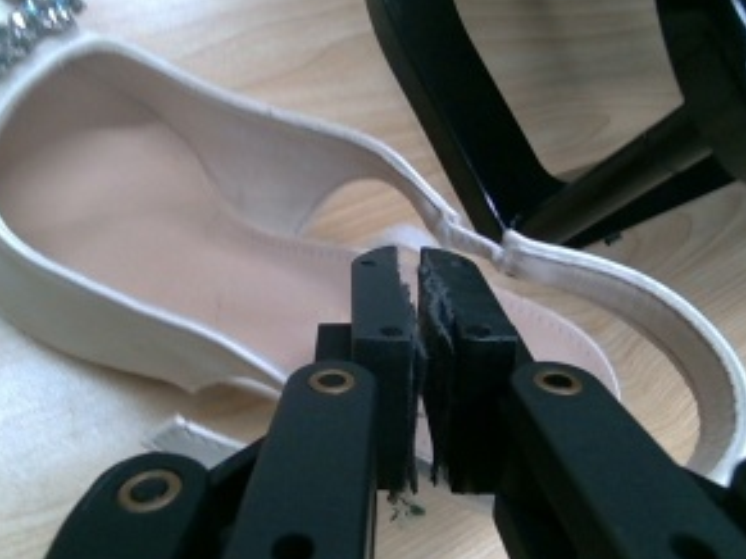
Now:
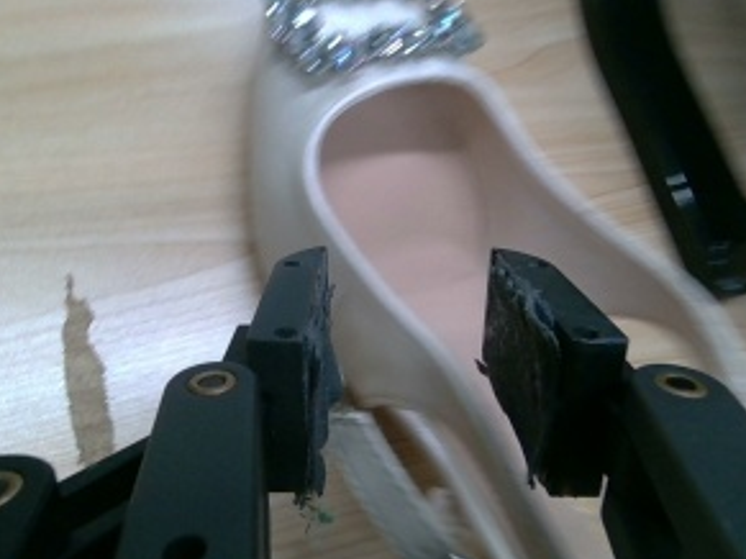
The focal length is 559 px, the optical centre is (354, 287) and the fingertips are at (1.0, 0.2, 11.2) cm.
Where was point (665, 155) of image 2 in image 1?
[459, 139]
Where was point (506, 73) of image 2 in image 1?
[292, 74]
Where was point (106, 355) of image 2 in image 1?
out of view
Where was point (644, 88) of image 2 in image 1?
[435, 76]
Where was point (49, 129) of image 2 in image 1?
out of view
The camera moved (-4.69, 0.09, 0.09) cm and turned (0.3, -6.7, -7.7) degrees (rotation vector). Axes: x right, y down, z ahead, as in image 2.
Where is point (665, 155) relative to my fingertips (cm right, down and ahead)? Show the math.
Same point in image 1: (459, 139)
Lens distortion: small
Corrected for the turn = (459, 139) rotated by (-0.3, 6.7, 7.7) degrees = (548, 158)
Disparity in x = 548 - 665 = -117 px
Pixels from centre = 548 - 354 = 194 px
Depth = (focal length * move right - pixels from centre * move ahead) / disparity = (559 * (-4.69) - 194 * 0.09) / (-117) = (-2621.71 - 17.46) / (-117) = -2639.17 / (-117) = 22.6 cm
Right of the camera = (x - centre x) * depth / focal length = (665 - 354) * 22.6 / 559 = 12.6 cm
Down from the camera = (y - centre y) * depth / focal length = (155 - 287) * 22.6 / 559 = -5.3 cm
From the fingertips = (right, down, depth) - fingertips = (12.6, -5.3, 22.6) - (1.0, 0.2, 11.2) = (11.6, -5.5, 11.4) cm
Is that point where the fingertips would close? no
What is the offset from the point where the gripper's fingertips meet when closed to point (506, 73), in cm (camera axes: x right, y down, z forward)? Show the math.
Same point in image 1: (292, 74)
Lens distortion: small
Corrected for the turn = (292, 74) rotated by (-0.3, 6.7, 7.7) degrees = (386, 76)
Disparity in x = 386 - 506 = -120 px
Pixels from centre = 386 - 354 = 32 px
Depth = (focal length * move right - pixels from centre * move ahead) / disparity = (559 * (-4.69) - 32 * 0.09) / (-120) = (-2621.71 - 2.88) / (-120) = -2624.59 / (-120) = 21.9 cm
Right of the camera = (x - centre x) * depth / focal length = (506 - 354) * 21.9 / 559 = 6.0 cm
Down from the camera = (y - centre y) * depth / focal length = (73 - 287) * 21.9 / 559 = -8.4 cm
From the fingertips = (right, down, depth) - fingertips = (6.0, -8.4, 21.9) - (1.0, 0.2, 11.2) = (5.0, -8.6, 10.7) cm
Is that point where the fingertips would close? no
